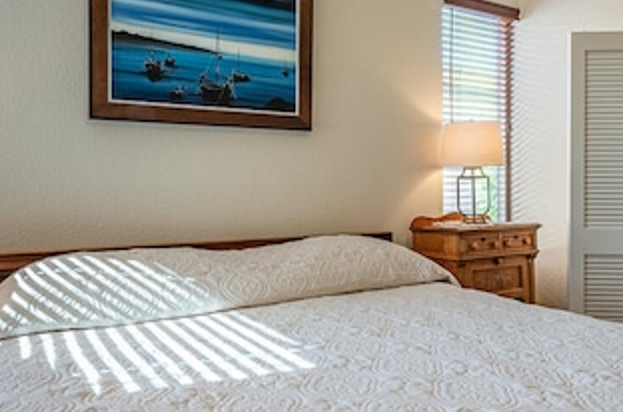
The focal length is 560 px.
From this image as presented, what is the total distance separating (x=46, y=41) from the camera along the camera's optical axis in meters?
2.16

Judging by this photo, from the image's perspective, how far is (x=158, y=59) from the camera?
238cm

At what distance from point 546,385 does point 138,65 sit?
6.28ft

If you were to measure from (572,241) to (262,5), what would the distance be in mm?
2065

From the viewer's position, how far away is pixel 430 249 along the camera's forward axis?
306 cm

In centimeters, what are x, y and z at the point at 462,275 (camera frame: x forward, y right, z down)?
(294, 78, 35)

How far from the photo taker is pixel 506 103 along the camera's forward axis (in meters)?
3.72

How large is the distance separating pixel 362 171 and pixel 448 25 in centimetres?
115

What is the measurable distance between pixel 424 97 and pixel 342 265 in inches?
56.1

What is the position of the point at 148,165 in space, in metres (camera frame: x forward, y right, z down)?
(2.40, -0.70, -0.18)

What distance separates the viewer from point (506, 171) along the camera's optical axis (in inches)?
147

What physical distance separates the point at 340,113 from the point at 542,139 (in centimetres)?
144

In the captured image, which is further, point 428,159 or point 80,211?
point 428,159

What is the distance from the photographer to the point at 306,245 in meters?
2.43

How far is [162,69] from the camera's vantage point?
2391 mm

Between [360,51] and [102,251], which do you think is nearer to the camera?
[102,251]

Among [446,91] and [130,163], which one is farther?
[446,91]

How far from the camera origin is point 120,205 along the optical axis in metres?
2.34

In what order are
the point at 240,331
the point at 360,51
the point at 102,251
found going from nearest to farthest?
1. the point at 240,331
2. the point at 102,251
3. the point at 360,51

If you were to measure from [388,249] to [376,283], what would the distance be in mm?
218

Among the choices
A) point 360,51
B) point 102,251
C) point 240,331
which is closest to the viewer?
point 240,331

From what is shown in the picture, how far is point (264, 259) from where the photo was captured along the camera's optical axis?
2.23 meters

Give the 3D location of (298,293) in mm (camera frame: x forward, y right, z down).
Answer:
(2148, -51, 327)
